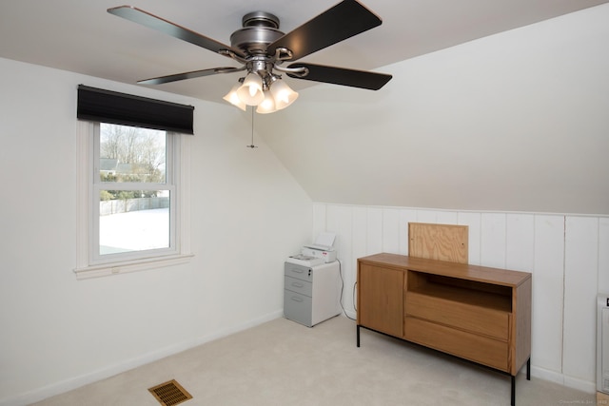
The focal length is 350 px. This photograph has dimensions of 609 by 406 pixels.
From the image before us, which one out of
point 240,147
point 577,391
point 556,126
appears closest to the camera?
point 556,126

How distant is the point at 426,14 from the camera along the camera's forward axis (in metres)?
1.66

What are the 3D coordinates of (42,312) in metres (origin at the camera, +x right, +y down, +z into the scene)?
(-1.81, 0.76, 2.42)

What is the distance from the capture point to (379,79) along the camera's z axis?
1591 mm

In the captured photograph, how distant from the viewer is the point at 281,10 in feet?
5.31

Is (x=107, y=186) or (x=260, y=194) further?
(x=260, y=194)

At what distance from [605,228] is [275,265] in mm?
2906

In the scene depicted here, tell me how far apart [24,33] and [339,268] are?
3301 millimetres

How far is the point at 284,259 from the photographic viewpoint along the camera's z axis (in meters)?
4.04

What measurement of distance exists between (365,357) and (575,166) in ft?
6.99

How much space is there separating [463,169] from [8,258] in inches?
129

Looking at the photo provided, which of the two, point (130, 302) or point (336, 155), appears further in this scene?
point (336, 155)

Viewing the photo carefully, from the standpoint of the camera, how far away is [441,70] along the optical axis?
217 centimetres

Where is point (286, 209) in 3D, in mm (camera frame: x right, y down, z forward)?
(-203, 77, 4031)

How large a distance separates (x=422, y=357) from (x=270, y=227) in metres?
1.95

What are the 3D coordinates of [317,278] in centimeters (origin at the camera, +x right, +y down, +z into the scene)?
(14, 79, 369)

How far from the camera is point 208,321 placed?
332cm

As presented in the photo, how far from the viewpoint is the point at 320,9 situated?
160cm

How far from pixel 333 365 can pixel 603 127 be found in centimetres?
246

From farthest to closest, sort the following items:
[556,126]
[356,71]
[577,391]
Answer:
[577,391] > [556,126] > [356,71]

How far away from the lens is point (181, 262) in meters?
3.12

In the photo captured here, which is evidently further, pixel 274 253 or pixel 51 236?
pixel 274 253

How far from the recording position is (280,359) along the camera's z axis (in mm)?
2957
